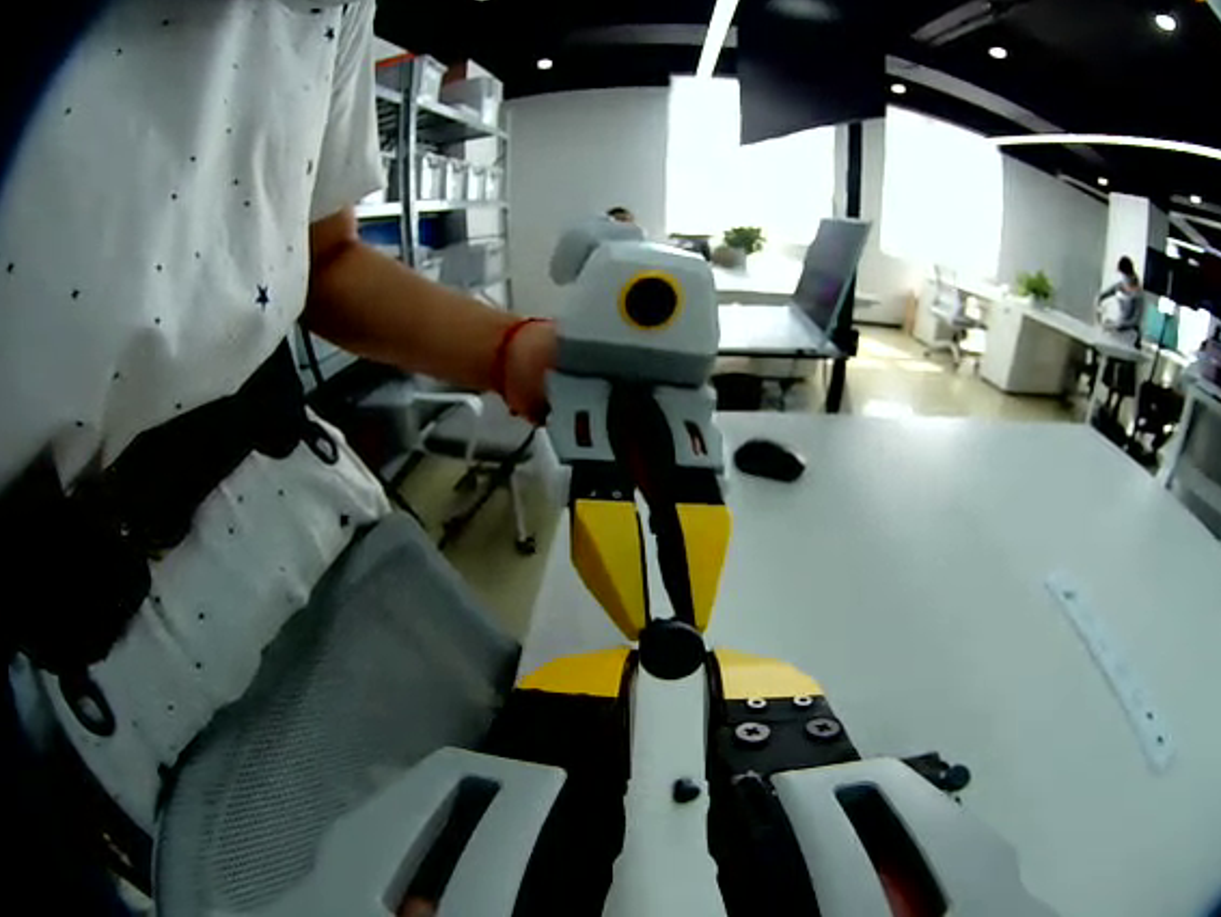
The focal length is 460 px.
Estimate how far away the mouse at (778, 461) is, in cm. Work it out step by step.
True size: about 9.4 cm
Edges: (737, 451), (804, 468)
Size in the image = sqrt((804 - 737)^2 + (468 - 451)^2) = 69 px
Distance = focal length * true size / size in the image = 460 * 9.4 / 69 = 62.7 cm
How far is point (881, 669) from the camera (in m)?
0.32
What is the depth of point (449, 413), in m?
1.49
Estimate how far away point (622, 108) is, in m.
3.40
